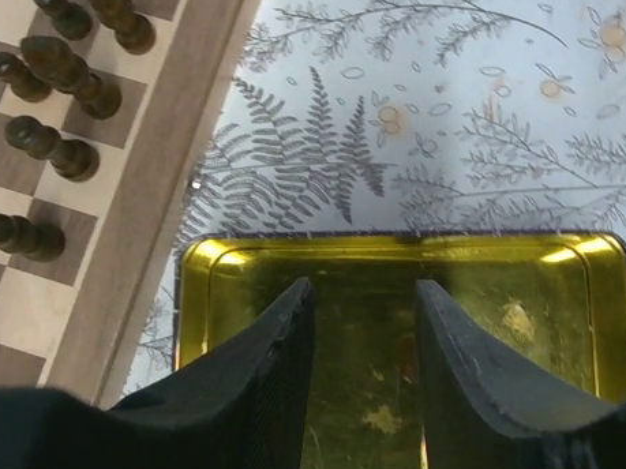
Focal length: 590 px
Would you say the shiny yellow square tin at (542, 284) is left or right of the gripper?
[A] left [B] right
[B] right
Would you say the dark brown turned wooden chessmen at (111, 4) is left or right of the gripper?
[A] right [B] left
[B] left
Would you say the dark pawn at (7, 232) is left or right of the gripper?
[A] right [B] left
[B] left
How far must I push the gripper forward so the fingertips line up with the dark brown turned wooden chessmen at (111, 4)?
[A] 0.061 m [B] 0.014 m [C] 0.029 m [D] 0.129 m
[D] 0.129 m
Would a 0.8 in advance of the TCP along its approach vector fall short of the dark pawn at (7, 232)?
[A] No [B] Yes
[B] Yes
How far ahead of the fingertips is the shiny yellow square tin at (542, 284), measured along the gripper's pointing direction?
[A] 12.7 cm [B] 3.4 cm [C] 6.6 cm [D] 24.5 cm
[C] 6.6 cm
